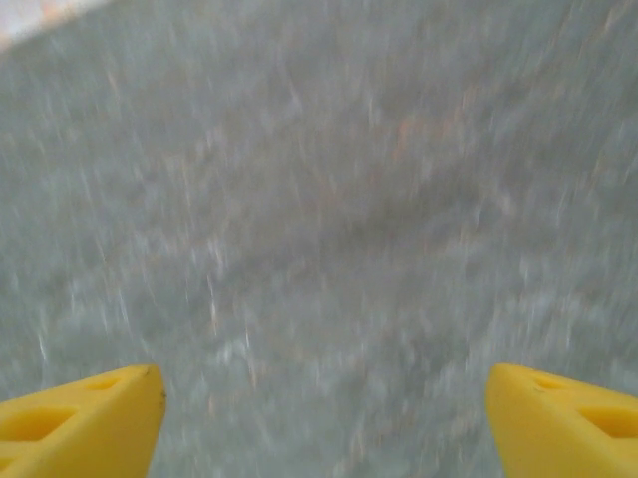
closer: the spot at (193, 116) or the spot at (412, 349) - The spot at (412, 349)
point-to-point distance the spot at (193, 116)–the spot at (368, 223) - 0.170 m
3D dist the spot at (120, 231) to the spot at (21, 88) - 0.213 m
